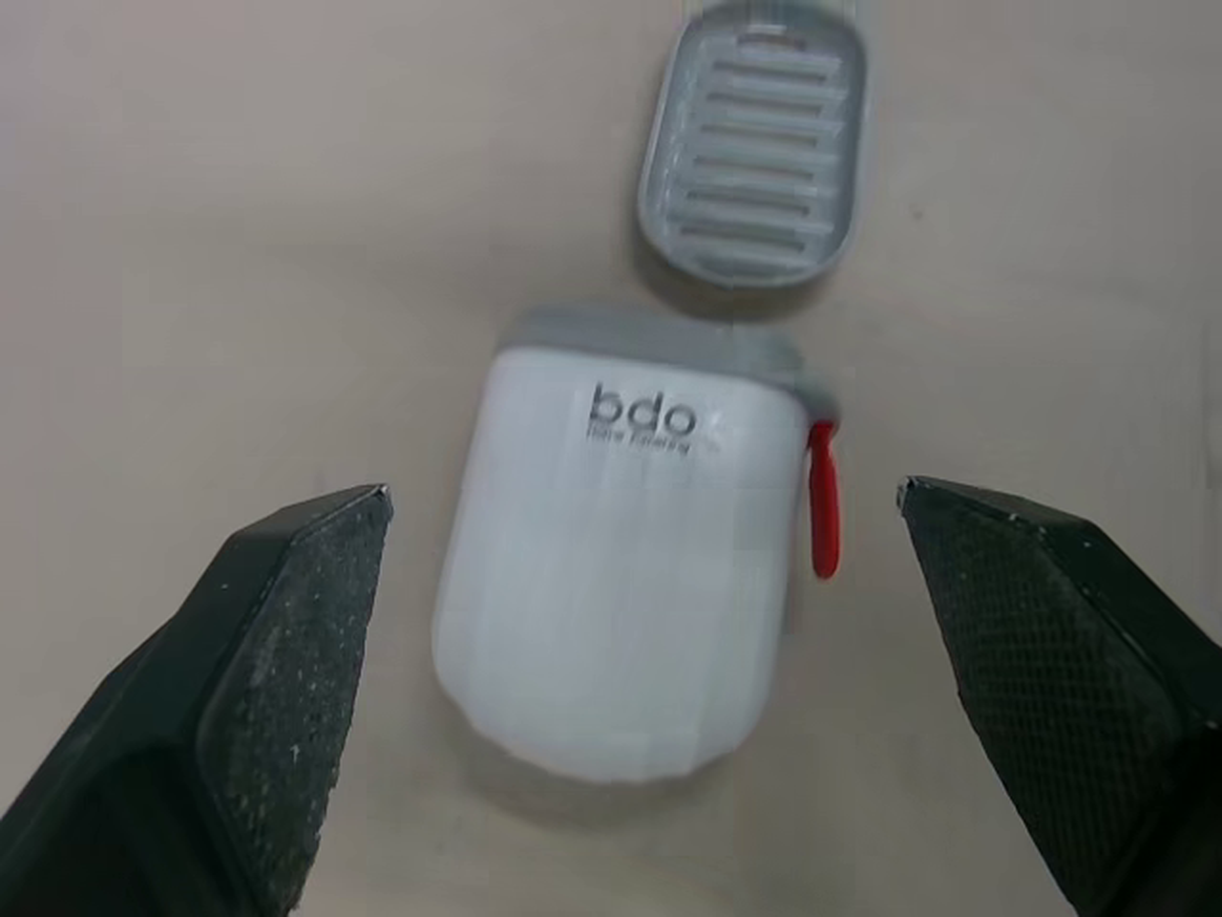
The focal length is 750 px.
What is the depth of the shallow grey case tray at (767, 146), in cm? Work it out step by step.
Physical size ≈ 5.5 cm
Opposite edges: (653, 127), (857, 161)
Size in pixels = √((857 - 653)² + (161 - 127)²) = 207 px
Distance from the camera = focal length × physical size / size in pixels = 750 × 5.5 / 207 = 19.9 cm
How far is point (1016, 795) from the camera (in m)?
0.076
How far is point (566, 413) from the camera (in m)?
0.139
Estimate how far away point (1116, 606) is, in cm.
6.5
